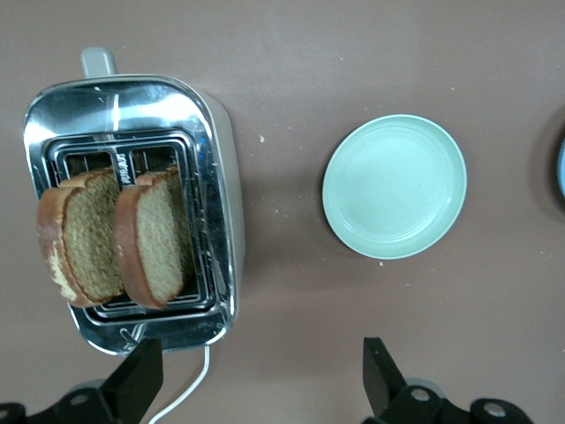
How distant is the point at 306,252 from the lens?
0.504 meters

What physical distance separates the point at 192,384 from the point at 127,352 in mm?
266

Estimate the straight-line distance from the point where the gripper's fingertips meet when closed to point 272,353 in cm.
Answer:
41.3

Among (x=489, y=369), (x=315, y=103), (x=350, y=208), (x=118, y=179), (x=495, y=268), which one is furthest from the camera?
(x=489, y=369)

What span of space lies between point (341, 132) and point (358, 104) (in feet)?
0.141

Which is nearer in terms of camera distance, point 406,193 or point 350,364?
point 406,193

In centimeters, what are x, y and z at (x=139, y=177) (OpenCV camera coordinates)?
(-11.8, -3.1, 27.8)

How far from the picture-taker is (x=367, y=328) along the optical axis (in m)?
0.545

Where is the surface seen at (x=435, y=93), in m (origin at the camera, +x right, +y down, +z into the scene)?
(0.203, -0.165, 0.458)

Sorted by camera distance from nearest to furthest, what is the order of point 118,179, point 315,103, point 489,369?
point 118,179, point 315,103, point 489,369

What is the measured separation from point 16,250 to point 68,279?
0.310 meters

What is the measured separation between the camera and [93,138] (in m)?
0.267

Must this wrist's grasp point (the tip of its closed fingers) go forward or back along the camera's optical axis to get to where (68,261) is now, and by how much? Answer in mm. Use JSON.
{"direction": "forward", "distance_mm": 82}

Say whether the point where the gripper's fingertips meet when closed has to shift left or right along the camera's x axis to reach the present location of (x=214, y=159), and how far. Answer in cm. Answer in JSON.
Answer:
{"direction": "left", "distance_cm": 4.8}

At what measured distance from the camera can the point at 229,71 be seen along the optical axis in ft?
1.419

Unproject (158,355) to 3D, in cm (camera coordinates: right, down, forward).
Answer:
(-5.5, 6.1, 14.8)

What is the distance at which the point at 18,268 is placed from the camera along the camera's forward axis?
47.9 cm

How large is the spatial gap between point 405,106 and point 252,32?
221 millimetres

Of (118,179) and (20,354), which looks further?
(20,354)

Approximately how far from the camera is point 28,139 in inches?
10.46

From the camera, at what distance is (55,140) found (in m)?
0.266

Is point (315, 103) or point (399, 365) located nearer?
point (315, 103)

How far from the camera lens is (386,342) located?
0.555m

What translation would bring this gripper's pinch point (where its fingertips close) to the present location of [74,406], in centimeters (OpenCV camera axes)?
(-5.2, -0.6, -6.5)

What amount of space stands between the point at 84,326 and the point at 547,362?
0.714 m

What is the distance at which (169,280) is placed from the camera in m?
0.291

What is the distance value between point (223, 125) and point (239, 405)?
461 mm
